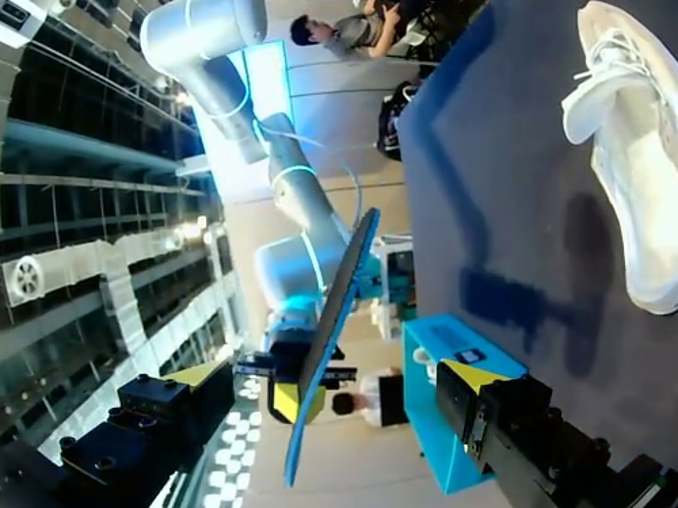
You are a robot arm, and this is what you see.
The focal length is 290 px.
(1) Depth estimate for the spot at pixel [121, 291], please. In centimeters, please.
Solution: 396.9 centimeters from the camera.
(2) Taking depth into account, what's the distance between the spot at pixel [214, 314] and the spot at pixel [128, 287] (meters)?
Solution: Estimated: 3.145 meters.
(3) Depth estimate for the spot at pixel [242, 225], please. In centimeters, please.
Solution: Its depth is about 235.1 centimeters.
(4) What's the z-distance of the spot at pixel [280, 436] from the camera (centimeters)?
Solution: The camera is 205.4 centimeters from the spot at pixel [280, 436].
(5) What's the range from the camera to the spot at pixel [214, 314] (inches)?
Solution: The camera is 279.1 inches from the spot at pixel [214, 314].
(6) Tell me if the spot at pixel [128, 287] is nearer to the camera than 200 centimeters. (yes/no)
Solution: No
